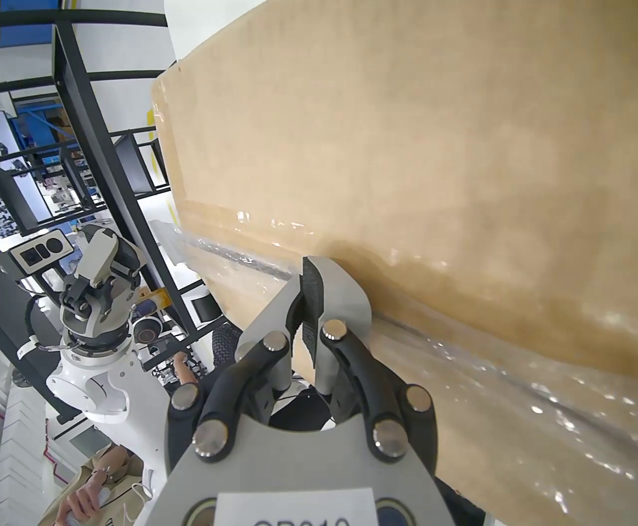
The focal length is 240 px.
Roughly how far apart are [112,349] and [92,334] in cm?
5.3

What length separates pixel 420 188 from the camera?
80mm

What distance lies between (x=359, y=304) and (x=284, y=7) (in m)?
0.115

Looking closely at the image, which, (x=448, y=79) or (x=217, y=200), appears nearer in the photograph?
(x=448, y=79)

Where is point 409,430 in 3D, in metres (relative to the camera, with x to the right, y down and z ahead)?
(0.024, 0.042, 0.060)

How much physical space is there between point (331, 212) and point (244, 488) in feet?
0.315

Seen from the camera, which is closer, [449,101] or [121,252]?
[449,101]

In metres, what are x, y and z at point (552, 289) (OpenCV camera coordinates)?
(0.071, 0.007, 0.067)

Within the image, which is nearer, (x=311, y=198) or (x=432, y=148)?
(x=432, y=148)

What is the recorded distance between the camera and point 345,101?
8.3 centimetres

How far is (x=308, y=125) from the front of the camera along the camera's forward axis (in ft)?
0.320

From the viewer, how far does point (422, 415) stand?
63mm

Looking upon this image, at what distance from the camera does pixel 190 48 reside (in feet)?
1.221

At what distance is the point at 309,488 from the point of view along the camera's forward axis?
0.152 ft

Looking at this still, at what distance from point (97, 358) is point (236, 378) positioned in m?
0.298

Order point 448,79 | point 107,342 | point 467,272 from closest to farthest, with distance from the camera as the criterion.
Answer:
1. point 448,79
2. point 467,272
3. point 107,342

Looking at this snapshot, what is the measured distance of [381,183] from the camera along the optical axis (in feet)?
0.290

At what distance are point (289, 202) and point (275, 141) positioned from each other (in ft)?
0.099

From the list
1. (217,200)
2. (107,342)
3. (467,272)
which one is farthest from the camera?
(107,342)

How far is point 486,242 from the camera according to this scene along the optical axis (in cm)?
7.4

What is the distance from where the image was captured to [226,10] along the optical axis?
0.290 m

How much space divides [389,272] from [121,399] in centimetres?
39.4

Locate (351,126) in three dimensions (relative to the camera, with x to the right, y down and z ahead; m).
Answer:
(0.014, -0.051, 0.086)
